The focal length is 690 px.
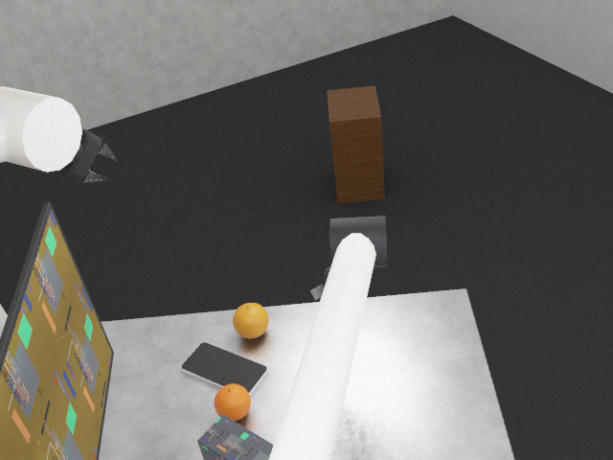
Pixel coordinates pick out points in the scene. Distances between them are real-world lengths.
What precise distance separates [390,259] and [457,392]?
129.7 centimetres

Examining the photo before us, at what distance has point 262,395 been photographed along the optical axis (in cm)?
125.8

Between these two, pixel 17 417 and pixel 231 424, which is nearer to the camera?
pixel 17 417

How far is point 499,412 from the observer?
1170 mm

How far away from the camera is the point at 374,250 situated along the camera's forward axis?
3.261 ft

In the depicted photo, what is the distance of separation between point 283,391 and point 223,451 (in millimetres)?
197

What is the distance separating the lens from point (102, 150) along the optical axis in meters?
1.209

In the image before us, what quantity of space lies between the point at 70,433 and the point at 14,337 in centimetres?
19.5

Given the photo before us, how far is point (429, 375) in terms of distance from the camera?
4.100 ft

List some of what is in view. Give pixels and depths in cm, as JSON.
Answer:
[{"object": "phone", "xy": [224, 367], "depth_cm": 130.9}]

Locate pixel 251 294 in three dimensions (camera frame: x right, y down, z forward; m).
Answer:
(-0.194, 0.228, 2.431)

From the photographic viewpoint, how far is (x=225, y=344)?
4.482ft

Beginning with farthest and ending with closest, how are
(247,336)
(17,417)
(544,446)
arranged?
(544,446), (247,336), (17,417)

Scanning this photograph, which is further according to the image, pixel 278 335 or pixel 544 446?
pixel 544 446

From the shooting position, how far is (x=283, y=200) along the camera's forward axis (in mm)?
2853

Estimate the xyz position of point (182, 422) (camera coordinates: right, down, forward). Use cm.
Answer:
(-22.1, 34.2, 123.1)

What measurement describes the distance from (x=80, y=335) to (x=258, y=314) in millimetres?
389

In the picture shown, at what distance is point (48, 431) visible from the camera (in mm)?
854
